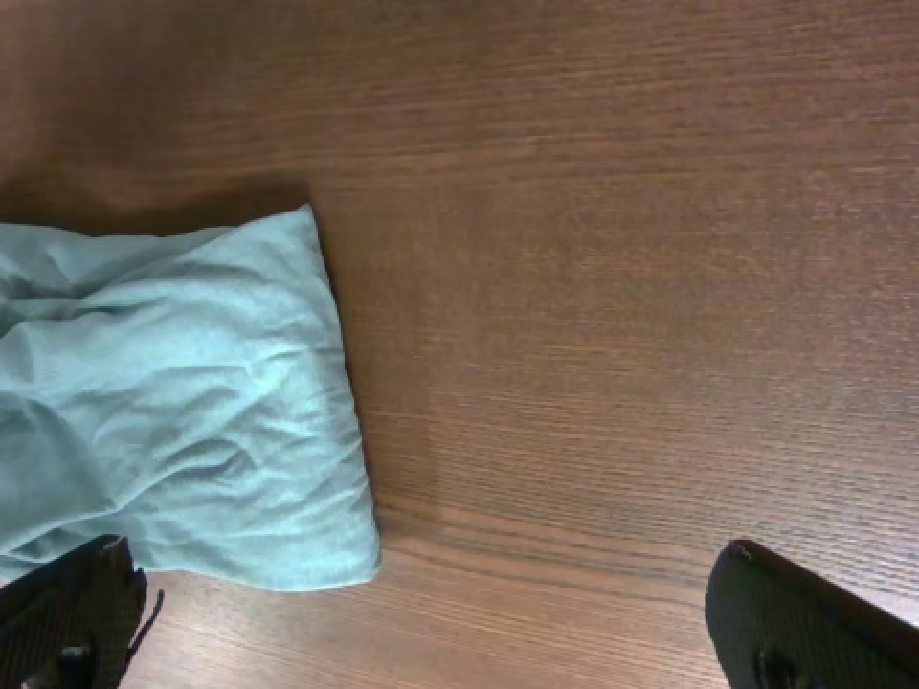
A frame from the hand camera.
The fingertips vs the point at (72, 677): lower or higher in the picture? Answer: higher
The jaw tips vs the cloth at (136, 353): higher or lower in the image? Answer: lower
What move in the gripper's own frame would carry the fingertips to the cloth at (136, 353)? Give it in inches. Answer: left by 5.0 / down by 1.8 / forward by 6.8
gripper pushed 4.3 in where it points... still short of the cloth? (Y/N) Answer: Y
